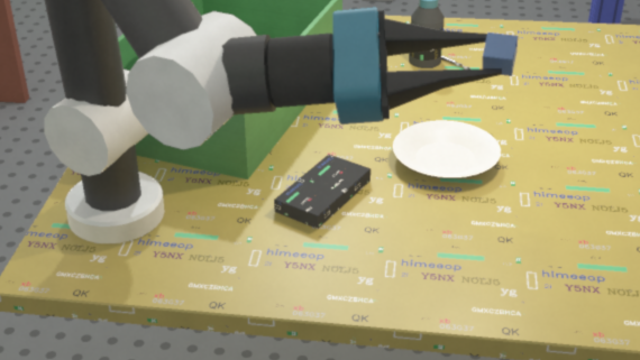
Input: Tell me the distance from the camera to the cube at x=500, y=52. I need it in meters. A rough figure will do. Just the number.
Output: 0.9
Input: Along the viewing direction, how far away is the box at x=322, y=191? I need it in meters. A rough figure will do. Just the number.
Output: 1.2
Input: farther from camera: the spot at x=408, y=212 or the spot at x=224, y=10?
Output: spot at x=224, y=10
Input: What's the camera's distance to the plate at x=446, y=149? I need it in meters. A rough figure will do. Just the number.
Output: 1.4
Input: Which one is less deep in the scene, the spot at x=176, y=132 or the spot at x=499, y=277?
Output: spot at x=176, y=132
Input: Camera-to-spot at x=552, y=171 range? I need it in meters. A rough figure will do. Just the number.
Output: 1.3
